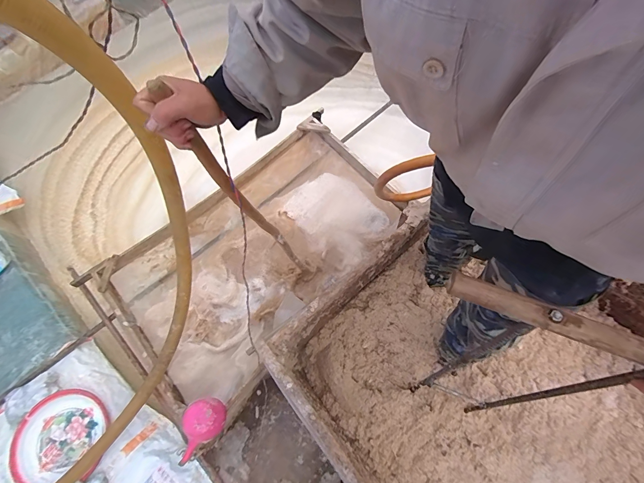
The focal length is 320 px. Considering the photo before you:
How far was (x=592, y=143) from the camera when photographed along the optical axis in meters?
0.20

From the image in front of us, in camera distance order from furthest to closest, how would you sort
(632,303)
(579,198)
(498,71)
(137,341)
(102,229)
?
(102,229) → (137,341) → (632,303) → (579,198) → (498,71)

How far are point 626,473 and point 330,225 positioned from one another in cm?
139.5

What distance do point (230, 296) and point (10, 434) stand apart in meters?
1.07

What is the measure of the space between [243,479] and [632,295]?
4.942ft

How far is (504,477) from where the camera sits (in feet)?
2.95

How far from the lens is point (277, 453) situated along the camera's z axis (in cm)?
125.2

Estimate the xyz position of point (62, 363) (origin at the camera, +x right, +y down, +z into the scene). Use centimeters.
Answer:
(-118.1, 55.6, 144.5)

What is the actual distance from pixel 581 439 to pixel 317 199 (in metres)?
1.46

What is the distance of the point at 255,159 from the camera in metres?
1.74

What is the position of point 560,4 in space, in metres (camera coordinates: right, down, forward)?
(0.116, -0.115, 0.154)

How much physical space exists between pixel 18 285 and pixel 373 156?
82.51 inches

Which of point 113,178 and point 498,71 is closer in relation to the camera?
point 498,71

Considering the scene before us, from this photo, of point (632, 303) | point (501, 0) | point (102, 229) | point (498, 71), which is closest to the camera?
point (501, 0)

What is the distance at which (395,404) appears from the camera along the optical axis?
1.00 meters

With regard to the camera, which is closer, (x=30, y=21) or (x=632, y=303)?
(x=30, y=21)

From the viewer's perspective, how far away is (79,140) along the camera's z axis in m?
2.22

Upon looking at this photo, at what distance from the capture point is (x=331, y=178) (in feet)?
6.14

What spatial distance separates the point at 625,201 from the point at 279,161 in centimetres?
178.0

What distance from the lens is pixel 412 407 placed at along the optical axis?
0.98 meters

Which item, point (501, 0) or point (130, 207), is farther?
point (130, 207)

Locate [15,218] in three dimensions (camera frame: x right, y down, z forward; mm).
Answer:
(-1907, -145, 1973)

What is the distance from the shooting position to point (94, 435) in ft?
4.31
